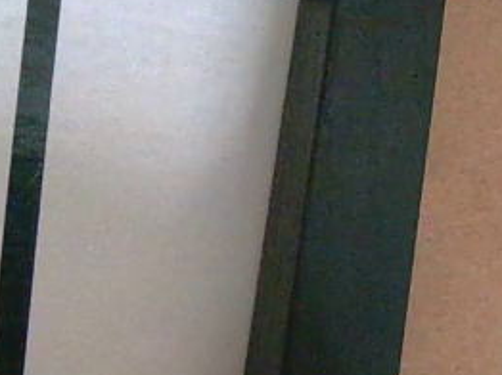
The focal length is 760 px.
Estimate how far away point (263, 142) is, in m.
0.10
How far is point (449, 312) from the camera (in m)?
0.11
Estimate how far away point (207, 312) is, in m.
0.10
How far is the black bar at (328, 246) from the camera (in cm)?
9.4
